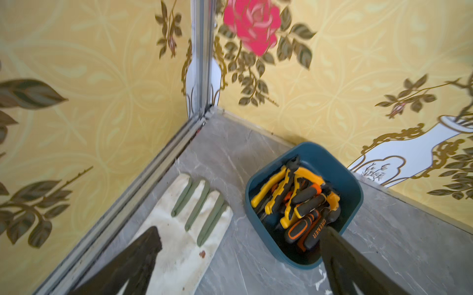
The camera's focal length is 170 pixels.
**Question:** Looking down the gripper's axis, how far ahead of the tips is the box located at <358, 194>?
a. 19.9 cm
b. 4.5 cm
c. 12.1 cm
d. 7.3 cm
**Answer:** a

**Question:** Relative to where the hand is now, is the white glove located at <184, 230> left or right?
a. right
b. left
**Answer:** b

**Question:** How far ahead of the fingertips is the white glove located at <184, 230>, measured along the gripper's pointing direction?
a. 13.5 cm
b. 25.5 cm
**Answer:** a

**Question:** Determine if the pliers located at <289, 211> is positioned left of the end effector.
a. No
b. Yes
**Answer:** a

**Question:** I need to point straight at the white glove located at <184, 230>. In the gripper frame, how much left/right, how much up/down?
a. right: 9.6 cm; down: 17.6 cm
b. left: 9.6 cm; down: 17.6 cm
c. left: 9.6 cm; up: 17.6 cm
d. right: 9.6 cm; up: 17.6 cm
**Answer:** b

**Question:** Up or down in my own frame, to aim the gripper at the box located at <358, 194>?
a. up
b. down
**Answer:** b

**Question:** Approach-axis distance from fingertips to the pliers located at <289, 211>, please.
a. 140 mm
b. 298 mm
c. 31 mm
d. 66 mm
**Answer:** a

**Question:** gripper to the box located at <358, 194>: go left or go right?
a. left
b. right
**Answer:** b

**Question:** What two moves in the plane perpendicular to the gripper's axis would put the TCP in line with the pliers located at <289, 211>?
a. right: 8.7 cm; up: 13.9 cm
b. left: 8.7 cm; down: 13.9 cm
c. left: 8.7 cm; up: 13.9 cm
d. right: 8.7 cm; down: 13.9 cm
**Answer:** d

